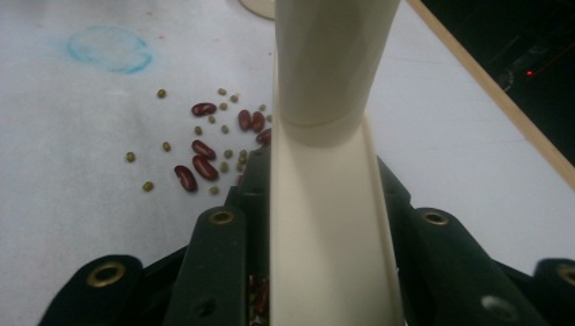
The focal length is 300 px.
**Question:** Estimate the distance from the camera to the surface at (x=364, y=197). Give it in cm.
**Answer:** The range from the camera to the surface at (x=364, y=197) is 8.0 centimeters.

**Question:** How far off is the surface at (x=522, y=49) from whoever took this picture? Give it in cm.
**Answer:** The distance from the camera to the surface at (x=522, y=49) comes out to 142.3 centimeters.

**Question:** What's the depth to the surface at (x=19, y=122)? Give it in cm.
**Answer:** From the lens, the surface at (x=19, y=122) is about 14.4 centimeters away.

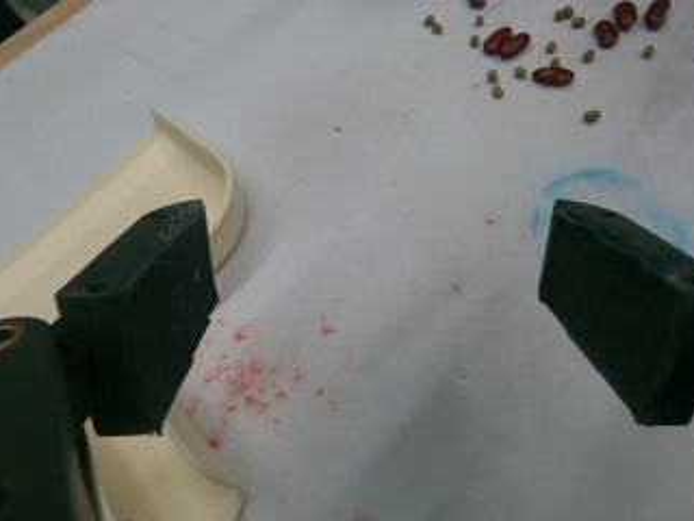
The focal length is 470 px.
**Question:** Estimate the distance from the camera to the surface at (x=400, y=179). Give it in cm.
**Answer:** The range from the camera to the surface at (x=400, y=179) is 18.7 centimeters.

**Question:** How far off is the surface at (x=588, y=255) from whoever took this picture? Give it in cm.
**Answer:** The distance from the camera to the surface at (x=588, y=255) comes out to 8.8 centimeters.

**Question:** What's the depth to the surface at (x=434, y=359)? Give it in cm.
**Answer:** From the lens, the surface at (x=434, y=359) is about 14.6 centimeters away.

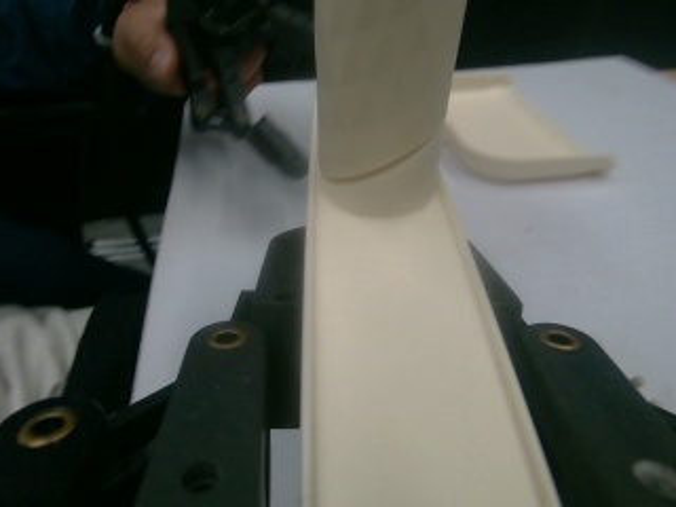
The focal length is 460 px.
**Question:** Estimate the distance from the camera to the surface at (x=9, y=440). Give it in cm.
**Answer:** The range from the camera to the surface at (x=9, y=440) is 5.6 centimeters.

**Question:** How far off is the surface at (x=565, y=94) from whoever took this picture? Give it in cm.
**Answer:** The distance from the camera to the surface at (x=565, y=94) comes out to 45.0 centimeters.

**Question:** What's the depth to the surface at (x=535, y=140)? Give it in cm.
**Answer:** From the lens, the surface at (x=535, y=140) is about 37.1 centimeters away.

